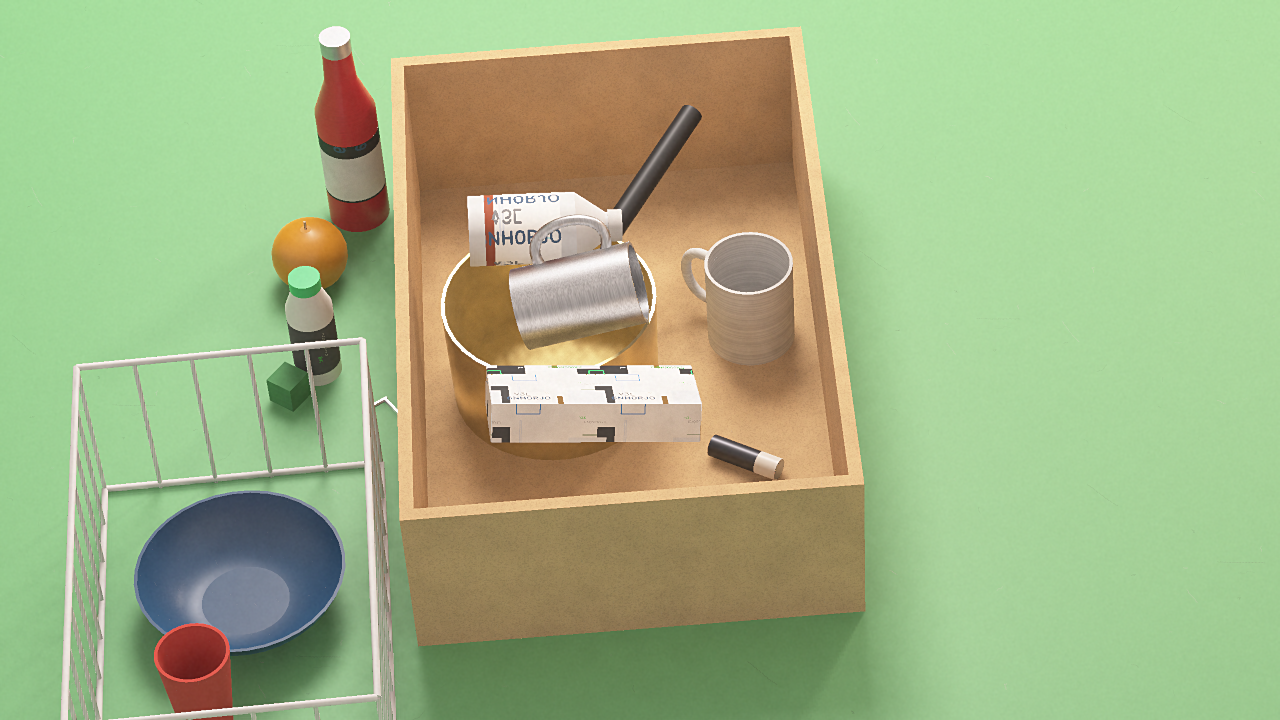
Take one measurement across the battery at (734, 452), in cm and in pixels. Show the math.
Real span ~ 7.4 cm
Opposite edges: (709, 443), (782, 470)
Apparent span = sqrt((782 - 709)**2 + (470 - 443)**2) = 78 px
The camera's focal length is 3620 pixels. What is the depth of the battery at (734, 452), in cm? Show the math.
Depth = focal length * real span / apparent span = 3620 * 7.4 / 78 = 343.4 cm
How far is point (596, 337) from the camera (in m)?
3.47
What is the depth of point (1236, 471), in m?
3.32
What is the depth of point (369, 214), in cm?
358.8
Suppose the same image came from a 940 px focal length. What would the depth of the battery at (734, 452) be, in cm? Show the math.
Depth = focal length * real span / apparent span = 940 * 7.4 / 78 = 89.2 cm
